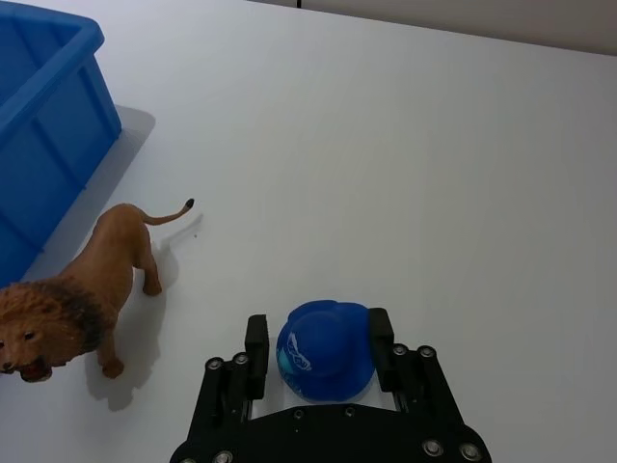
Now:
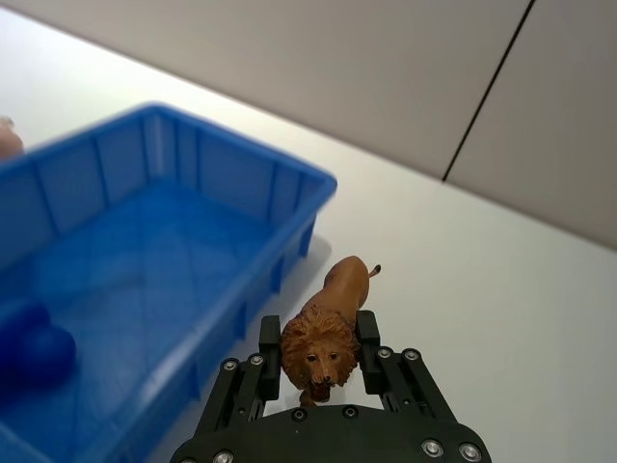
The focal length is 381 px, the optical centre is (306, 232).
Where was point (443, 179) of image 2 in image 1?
[298, 7]
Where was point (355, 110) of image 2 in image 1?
out of view
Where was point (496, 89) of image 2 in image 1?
out of view
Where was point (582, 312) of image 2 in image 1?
[455, 112]
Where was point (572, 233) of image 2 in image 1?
[451, 30]
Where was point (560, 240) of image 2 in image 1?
[436, 40]
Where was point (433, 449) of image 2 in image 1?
on the gripper
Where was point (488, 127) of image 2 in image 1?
out of view
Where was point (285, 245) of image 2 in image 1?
[27, 124]
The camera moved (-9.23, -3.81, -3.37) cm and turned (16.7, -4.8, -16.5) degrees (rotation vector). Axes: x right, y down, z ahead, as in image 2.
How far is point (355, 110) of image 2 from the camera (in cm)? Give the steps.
In image 1: out of view, so can't triangulate
Estimated depth ≈ 47.2 cm
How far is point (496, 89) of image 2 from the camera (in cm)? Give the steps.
In image 1: out of view, so can't triangulate
Estimated depth ≈ 39.5 cm
